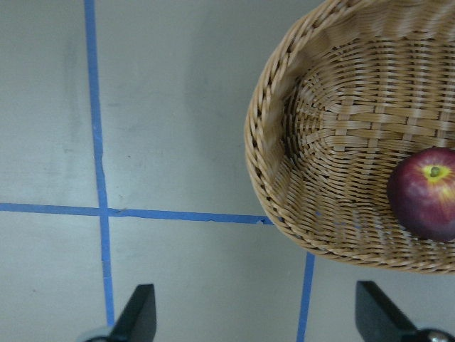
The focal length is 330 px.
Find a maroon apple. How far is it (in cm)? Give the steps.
Position in the image: (421, 185)
Endpoints: (420, 152), (420, 236)
Size in the image = 236 − 152 = 84 px
Physical size ≈ 7.6 cm
Depth = focal length × physical size / size in the image = 330 × 7.6 / 84 = 29.9 cm
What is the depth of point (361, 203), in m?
0.347
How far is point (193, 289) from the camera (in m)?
0.395
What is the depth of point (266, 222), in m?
0.369
